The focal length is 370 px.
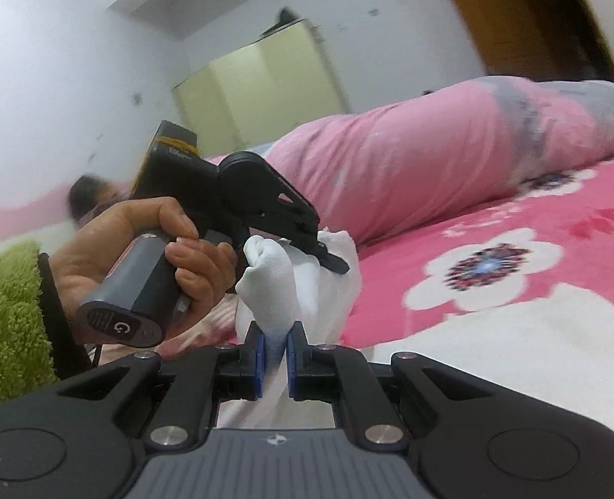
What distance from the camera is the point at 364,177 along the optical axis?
71.3cm

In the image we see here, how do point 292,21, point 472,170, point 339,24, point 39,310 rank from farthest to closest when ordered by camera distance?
point 339,24
point 292,21
point 472,170
point 39,310

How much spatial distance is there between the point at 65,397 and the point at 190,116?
256.7cm

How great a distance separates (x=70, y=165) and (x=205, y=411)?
5.674 feet

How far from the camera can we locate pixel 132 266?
17.4 cm

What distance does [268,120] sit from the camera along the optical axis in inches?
86.40

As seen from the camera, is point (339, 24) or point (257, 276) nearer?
point (257, 276)

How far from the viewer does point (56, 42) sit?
1394 millimetres

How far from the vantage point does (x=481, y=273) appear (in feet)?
1.57

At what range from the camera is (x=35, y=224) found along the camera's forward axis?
1142mm

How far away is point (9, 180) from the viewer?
106.5 cm

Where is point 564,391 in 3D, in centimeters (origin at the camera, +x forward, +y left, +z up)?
(20.0, -18.4, -9.9)

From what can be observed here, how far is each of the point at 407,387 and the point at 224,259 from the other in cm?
16.9

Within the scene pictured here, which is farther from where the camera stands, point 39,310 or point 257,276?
point 39,310

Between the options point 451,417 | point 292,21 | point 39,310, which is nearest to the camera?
point 451,417

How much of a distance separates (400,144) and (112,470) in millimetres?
731

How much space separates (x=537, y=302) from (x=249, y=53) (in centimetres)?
230.0

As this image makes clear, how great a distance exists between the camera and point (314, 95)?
213.2 cm

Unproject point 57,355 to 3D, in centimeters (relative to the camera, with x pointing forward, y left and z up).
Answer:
(15.6, 13.0, -5.7)

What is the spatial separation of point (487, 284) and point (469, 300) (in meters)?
0.04

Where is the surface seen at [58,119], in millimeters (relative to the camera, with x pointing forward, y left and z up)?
(1364, 1152, 608)

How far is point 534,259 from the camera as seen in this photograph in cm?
44.0

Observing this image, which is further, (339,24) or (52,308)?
(339,24)
